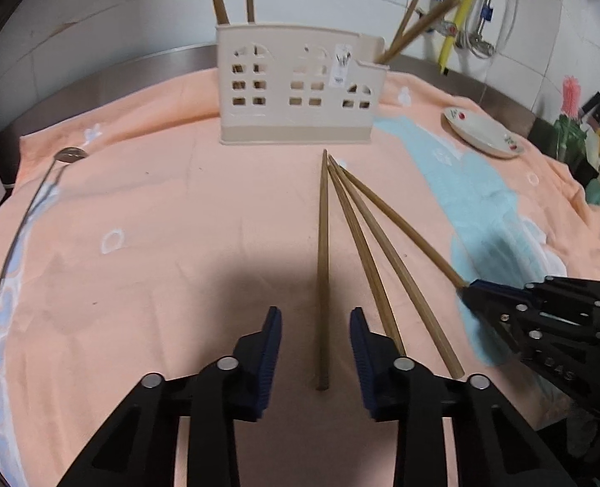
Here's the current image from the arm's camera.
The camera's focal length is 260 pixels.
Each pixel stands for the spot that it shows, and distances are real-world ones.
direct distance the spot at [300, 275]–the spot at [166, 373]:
4 in
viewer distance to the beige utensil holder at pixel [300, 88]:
10 in
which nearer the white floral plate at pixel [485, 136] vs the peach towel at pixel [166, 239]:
the peach towel
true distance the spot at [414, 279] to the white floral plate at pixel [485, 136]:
18 in
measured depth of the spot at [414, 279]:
7 in
